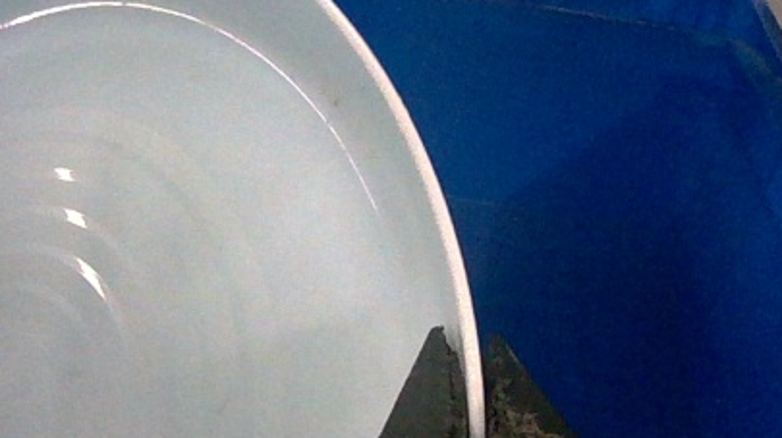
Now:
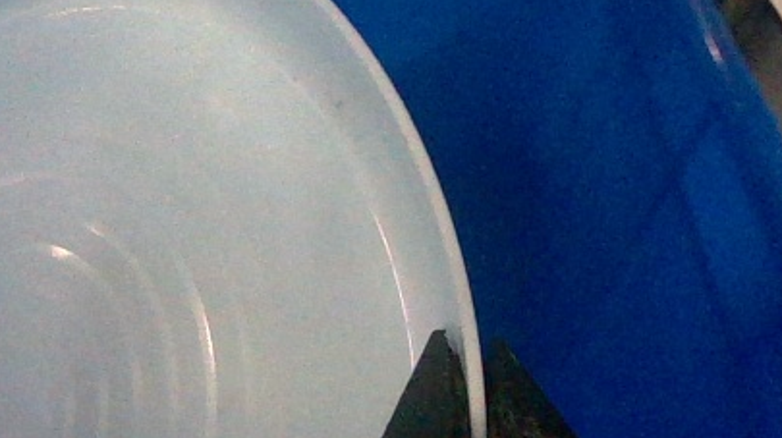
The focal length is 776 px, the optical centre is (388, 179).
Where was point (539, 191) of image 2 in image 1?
[680, 234]
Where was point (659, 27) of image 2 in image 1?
[753, 116]
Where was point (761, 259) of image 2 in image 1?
out of view
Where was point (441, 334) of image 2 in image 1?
on the gripper
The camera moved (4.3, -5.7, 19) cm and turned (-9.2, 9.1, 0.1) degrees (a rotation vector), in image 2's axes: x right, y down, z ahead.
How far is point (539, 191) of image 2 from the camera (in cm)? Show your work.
Match in image 1: (680, 234)
Lens distortion: small
Without the rotation = (680, 234) rotated by (9.2, -9.1, -0.1) degrees = (546, 109)
Disparity in y = 109 - 191 = -82 px
Pixels from centre = 109 - 179 = -70 px
Depth = (focal length * move down - pixels from centre * move ahead) / disparity = (776 * (-5.7) - (-70) * 19) / (-82) = (-4423.2 - (-1330)) / (-82) = -3093.2 / (-82) = 37.7 cm
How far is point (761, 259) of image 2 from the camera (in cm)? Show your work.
Match in image 1: out of view, so can't triangulate
Depth ≈ 19.2 cm
